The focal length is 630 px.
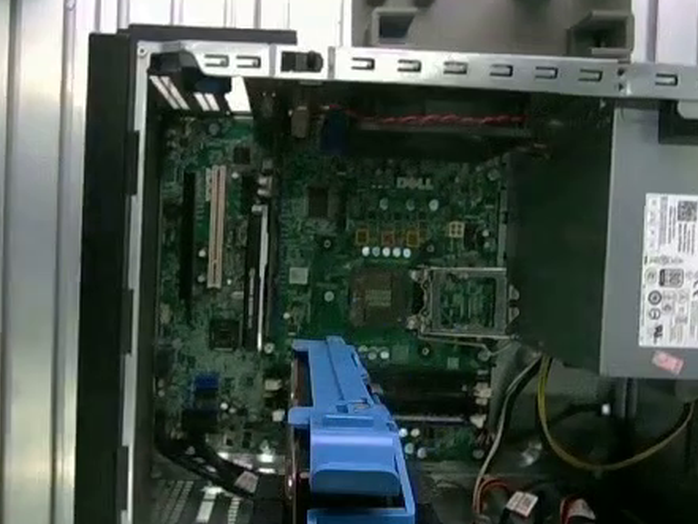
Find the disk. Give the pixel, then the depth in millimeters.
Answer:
(350, 448), 131 millimeters

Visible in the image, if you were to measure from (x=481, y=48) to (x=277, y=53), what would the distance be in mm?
232

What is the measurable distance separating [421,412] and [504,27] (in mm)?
290

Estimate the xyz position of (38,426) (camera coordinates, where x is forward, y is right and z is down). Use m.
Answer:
(0.457, -0.235, 0.125)

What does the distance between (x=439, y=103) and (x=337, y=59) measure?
0.056 meters

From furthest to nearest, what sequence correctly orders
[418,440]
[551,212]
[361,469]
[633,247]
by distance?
[418,440], [551,212], [633,247], [361,469]

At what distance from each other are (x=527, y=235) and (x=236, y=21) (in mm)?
263

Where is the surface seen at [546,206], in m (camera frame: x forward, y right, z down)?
(0.405, 0.124, -0.035)

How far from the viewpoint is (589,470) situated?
465 millimetres

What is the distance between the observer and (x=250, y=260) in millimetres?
381

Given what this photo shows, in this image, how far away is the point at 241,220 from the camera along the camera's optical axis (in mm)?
445

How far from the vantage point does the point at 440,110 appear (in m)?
0.316

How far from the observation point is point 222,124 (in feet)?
1.464

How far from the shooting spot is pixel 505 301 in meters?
0.446

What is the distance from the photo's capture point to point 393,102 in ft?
1.036

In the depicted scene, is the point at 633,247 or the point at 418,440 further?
the point at 418,440

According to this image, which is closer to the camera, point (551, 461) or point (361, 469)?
point (361, 469)

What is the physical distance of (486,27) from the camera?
475mm
